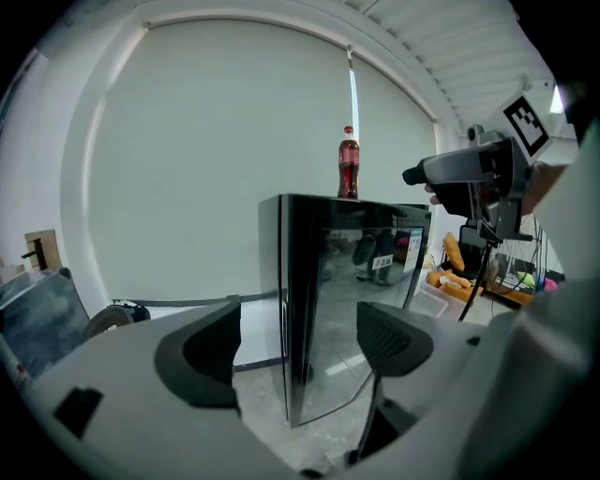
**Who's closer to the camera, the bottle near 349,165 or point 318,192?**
The bottle near 349,165

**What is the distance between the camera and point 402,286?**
28.7 cm

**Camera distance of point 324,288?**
19.4 cm

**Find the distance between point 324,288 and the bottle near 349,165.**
32.9 cm

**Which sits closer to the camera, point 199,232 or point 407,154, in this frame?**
Point 199,232

